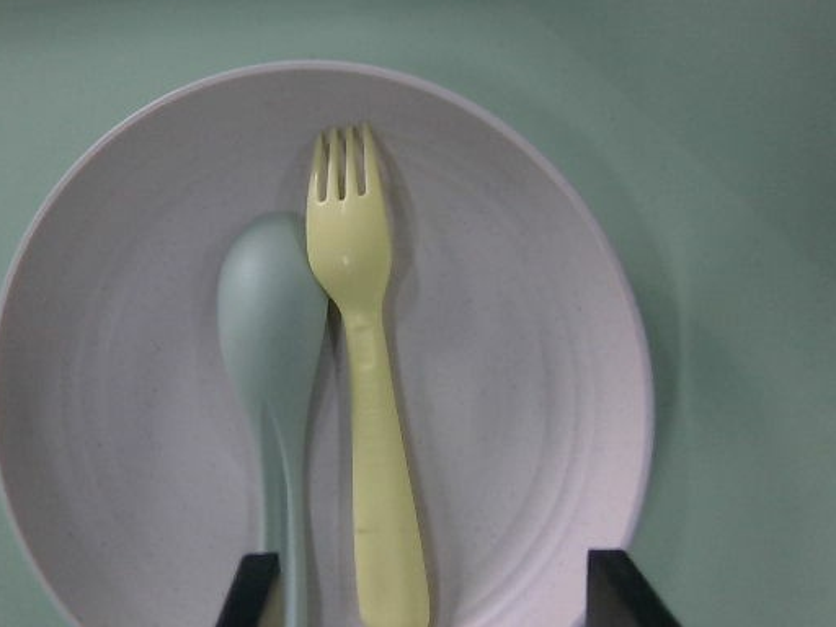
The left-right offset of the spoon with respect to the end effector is 4.4 cm left.
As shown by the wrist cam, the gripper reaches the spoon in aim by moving up.
